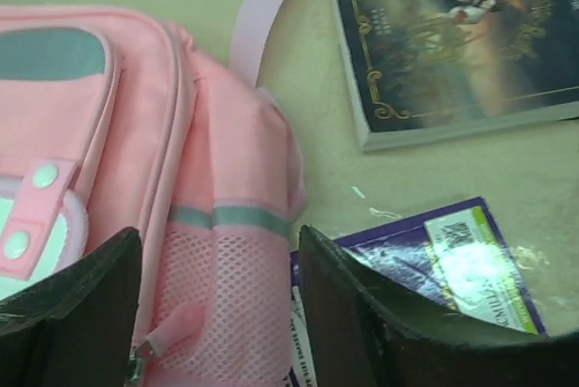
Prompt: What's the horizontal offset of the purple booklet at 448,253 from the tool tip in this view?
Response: Right by 4.4 inches.

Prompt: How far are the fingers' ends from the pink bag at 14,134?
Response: 4.7 inches.

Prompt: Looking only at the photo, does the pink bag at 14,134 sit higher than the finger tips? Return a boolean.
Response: True.

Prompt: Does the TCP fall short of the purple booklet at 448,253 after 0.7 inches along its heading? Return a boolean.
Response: True

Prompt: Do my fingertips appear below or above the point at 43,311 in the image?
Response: Above.

